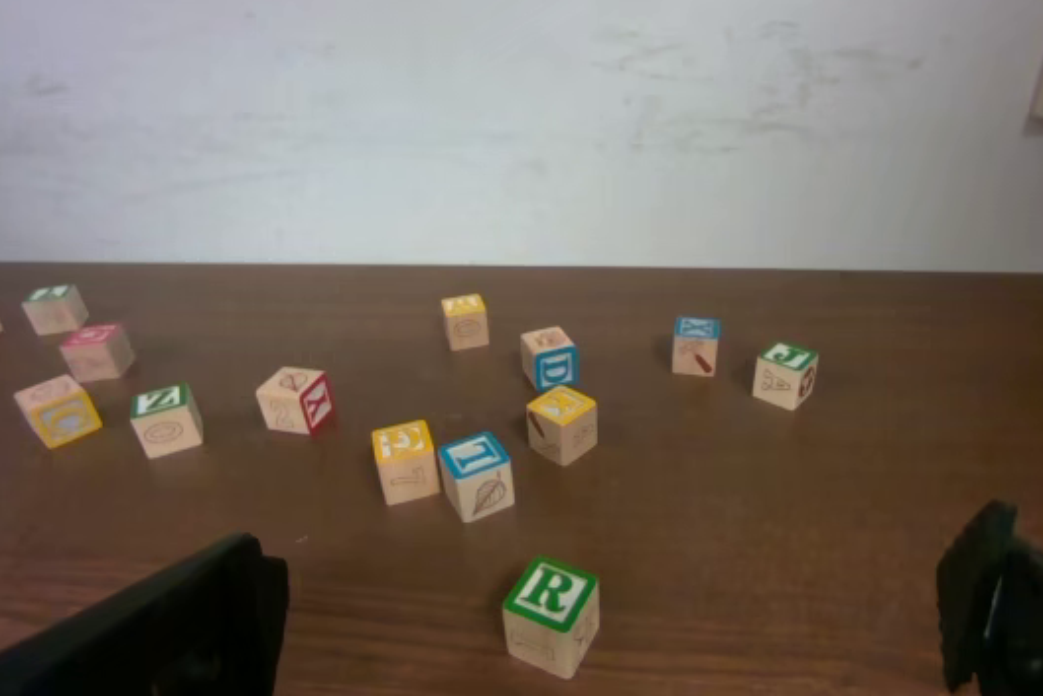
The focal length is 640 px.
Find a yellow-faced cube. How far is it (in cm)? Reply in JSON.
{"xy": [56, 403], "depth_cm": 39.3}
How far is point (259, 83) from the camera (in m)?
0.571
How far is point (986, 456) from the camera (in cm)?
37.3
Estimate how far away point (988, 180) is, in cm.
56.8
